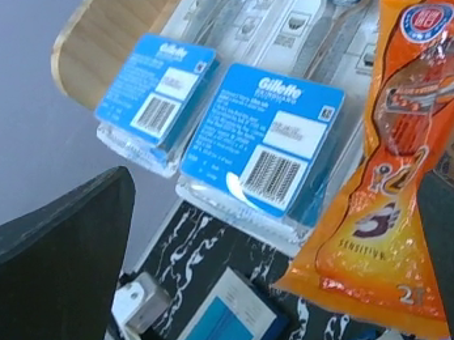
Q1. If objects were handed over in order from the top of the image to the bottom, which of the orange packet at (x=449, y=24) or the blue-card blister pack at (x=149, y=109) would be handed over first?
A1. The orange packet.

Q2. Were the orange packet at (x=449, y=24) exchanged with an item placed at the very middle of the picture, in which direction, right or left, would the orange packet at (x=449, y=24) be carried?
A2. Left.

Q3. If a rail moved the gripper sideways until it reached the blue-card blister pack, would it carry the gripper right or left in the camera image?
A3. Left.

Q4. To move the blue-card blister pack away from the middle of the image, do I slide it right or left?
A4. Left.

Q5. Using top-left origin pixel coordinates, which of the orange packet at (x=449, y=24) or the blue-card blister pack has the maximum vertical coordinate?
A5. The blue-card blister pack.

